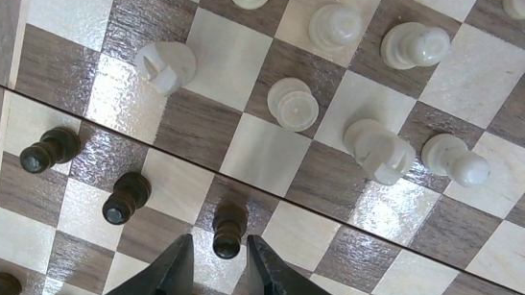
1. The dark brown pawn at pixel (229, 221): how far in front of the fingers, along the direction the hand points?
1.4 cm
